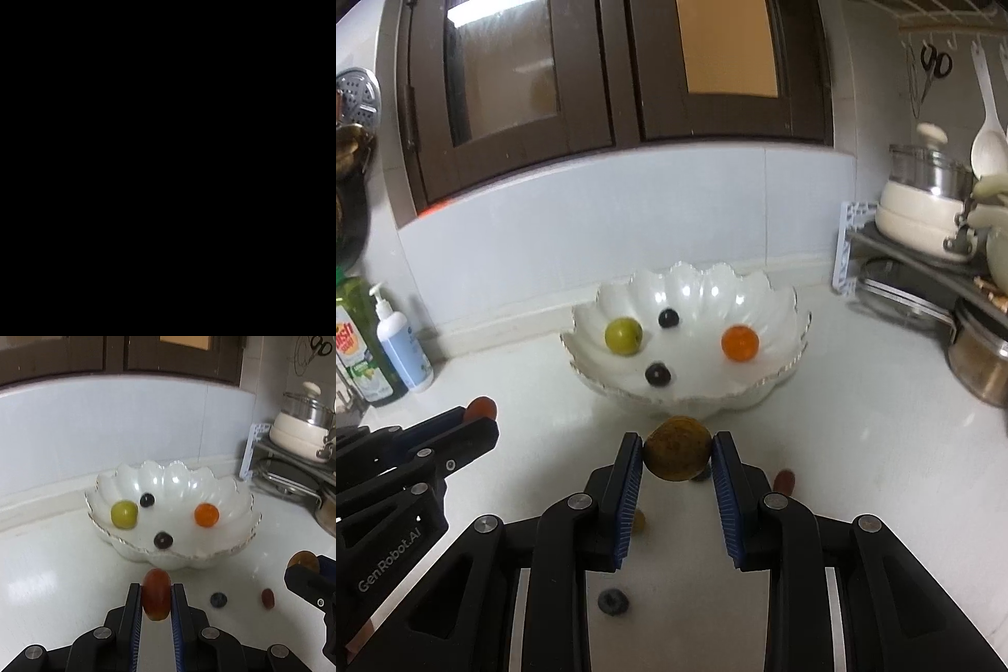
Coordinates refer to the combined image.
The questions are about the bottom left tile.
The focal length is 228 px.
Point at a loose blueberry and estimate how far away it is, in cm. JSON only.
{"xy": [218, 600], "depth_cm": 27.7}
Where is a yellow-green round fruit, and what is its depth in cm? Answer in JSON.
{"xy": [124, 514], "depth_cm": 35.9}
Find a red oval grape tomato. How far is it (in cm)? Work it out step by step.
Location: (157, 595)
Edges: (156, 568), (156, 621)
Size in the image = 621 − 568 = 53 px
Real size ≈ 2.9 cm
Distance from the camera = focal length × real size / size in the image = 228 × 2.9 / 53 = 12.5 cm
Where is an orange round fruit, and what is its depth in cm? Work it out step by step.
Location: (207, 514)
Edges: (193, 511), (218, 519)
Size in the image = √((218 − 193)² + (519 − 511)²) = 26 px
Real size ≈ 4.5 cm
Distance from the camera = focal length × real size / size in the image = 228 × 4.5 / 26 = 39.5 cm
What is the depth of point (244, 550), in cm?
37.2
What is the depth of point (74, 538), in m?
0.372
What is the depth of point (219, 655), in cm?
6.3
